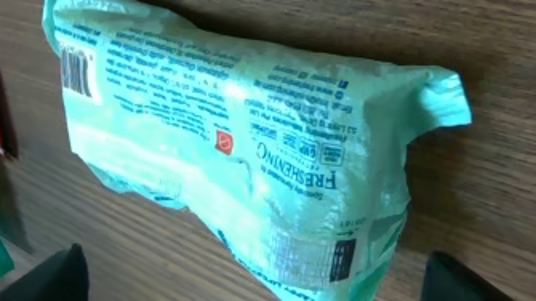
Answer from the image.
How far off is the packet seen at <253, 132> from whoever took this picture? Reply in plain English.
Depth: 10.9 centimeters.
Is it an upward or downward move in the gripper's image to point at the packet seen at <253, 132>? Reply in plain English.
Nudge it up.
